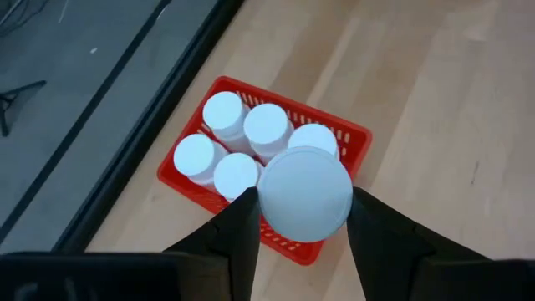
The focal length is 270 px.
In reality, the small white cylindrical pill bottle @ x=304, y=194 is 1.3 inches wide.
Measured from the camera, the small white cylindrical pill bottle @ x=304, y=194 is 3.8 inches away.
